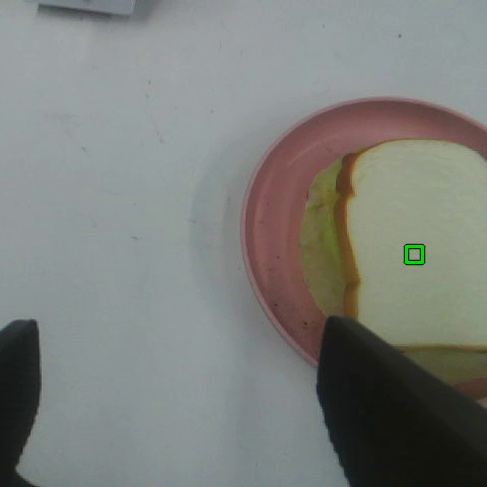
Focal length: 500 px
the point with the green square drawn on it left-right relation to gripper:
right
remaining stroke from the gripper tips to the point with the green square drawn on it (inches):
6.8
